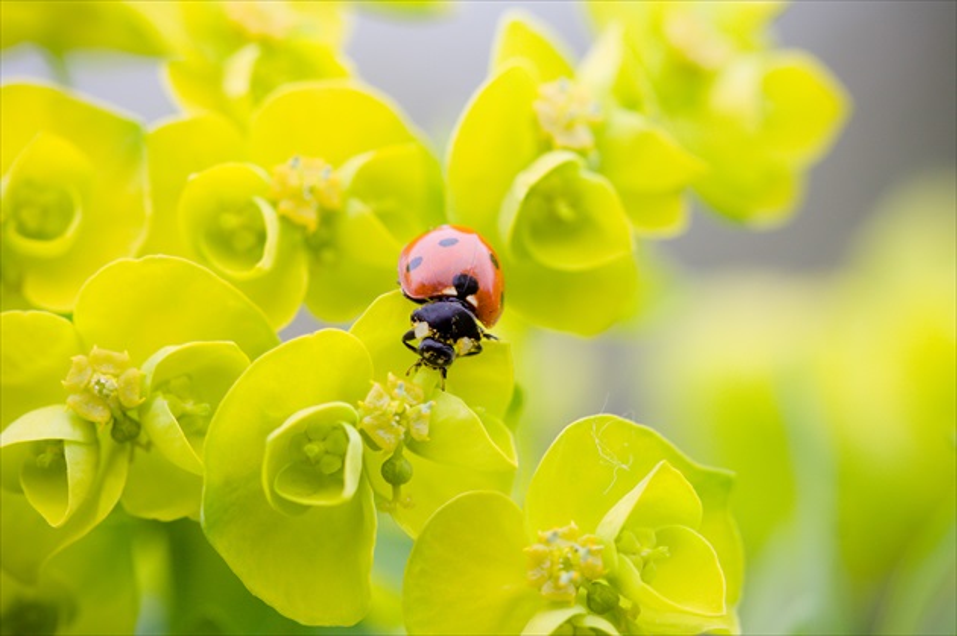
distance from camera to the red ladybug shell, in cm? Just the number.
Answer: 9
